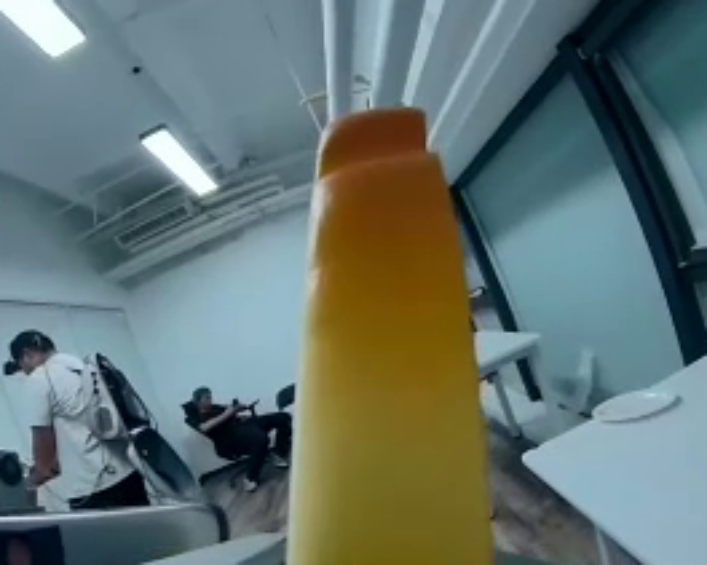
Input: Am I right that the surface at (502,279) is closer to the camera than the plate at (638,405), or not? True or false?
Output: false
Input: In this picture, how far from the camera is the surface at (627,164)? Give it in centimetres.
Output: It's roughly 119 centimetres from the lens.
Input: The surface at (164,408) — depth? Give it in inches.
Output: It's 176 inches away.
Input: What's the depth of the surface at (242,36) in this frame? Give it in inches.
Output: Roughly 103 inches.
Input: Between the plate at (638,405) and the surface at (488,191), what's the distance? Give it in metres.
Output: They're about 2.02 metres apart.
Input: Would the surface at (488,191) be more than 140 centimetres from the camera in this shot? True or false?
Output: true
